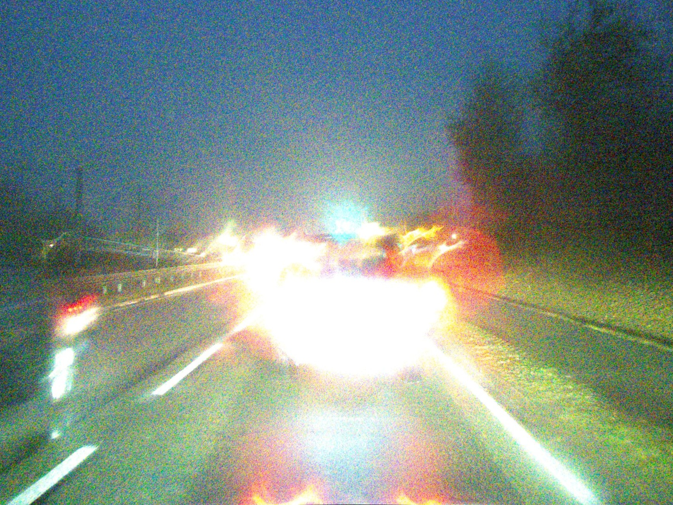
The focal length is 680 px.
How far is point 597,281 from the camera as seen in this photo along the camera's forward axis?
2067 centimetres

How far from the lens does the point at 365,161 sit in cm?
729

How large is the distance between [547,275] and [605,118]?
6072mm

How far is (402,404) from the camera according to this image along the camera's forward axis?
7159 mm

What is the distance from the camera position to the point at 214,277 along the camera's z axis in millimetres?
33003

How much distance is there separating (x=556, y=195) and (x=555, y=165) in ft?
5.40

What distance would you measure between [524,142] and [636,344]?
2678cm

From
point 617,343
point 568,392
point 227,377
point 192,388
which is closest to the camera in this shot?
point 568,392

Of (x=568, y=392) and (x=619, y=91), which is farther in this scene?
(x=619, y=91)

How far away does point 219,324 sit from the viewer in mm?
14587

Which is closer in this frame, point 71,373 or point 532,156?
point 71,373

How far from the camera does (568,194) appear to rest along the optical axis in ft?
83.2

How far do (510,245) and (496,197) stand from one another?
267cm

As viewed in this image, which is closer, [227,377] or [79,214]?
[227,377]

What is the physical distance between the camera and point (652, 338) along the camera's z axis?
12897 millimetres

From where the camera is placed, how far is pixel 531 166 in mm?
31406

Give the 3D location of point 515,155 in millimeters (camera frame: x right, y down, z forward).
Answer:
(8514, -4406, 32175)

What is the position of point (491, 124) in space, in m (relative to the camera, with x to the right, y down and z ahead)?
(7.98, -6.25, 34.68)

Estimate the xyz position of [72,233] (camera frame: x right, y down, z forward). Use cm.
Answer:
(-1074, -74, 2791)

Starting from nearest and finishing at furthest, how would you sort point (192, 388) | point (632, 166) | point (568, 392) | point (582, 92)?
1. point (568, 392)
2. point (192, 388)
3. point (582, 92)
4. point (632, 166)

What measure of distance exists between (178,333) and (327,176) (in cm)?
648

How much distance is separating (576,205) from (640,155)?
3310 mm

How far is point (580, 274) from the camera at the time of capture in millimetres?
22673
